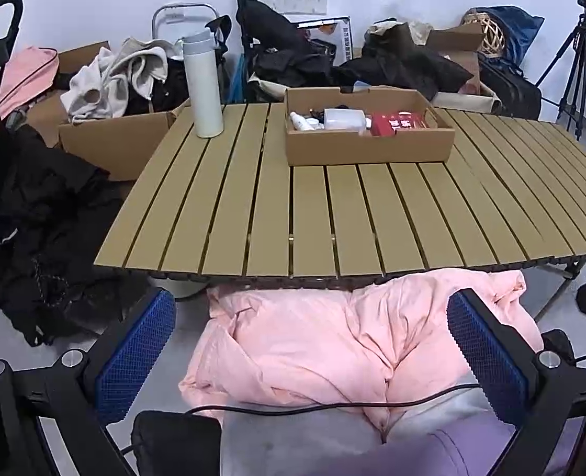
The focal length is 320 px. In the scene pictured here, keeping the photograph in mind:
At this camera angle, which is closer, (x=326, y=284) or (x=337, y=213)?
(x=326, y=284)

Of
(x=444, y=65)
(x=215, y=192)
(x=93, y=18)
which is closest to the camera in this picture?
(x=215, y=192)

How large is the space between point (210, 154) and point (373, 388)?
1.582ft

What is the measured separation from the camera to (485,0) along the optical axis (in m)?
0.851

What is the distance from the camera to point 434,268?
380 millimetres

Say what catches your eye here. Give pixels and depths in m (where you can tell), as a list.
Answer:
- red packet [398,123]
- cardboard box [367,144]: 0.508 m
- white bottle [346,119]: 0.581 m
- white flask [202,86]: 0.541 m
- pink jacket [338,350]: 0.292 m
- slatted table [364,219]: 0.448 m

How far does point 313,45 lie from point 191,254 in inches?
34.18

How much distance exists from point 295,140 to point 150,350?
0.452m

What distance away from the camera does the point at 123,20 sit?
958 mm

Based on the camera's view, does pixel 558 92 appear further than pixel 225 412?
Yes

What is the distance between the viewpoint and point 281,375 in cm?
27.0

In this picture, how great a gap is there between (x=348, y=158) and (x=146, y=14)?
1092mm

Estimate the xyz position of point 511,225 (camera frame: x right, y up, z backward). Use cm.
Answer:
(34.6, 1.0, -42.7)

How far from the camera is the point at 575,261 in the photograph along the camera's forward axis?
37.4 centimetres

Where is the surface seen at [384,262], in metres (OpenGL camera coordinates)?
(0.114, -0.033, -0.393)

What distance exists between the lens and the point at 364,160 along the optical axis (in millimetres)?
535

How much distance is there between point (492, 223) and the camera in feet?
1.417

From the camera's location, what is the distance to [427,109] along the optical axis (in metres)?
0.588
